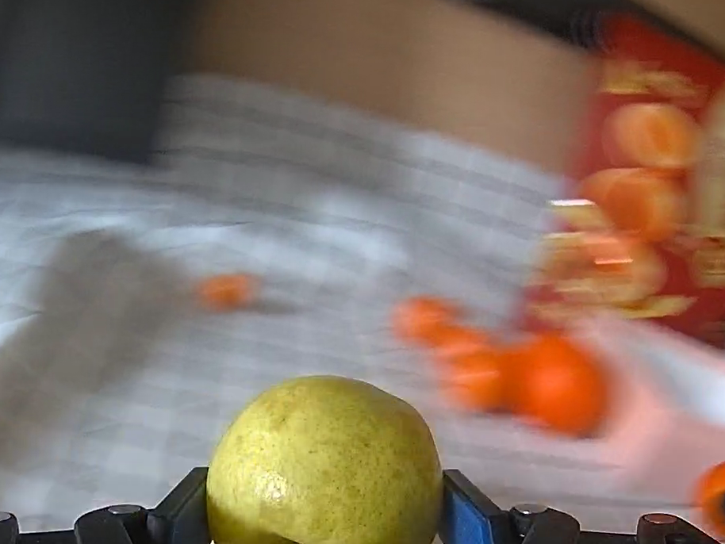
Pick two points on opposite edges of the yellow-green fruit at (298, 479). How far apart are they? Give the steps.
True span ≈ 5.0 cm
Edge pixels: (217, 446), (433, 536)
Span in the image = √((433 − 217)² + (536 − 446)²) = 234 px
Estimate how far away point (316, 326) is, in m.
0.478
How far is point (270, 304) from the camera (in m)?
0.493
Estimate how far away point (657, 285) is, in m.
0.532
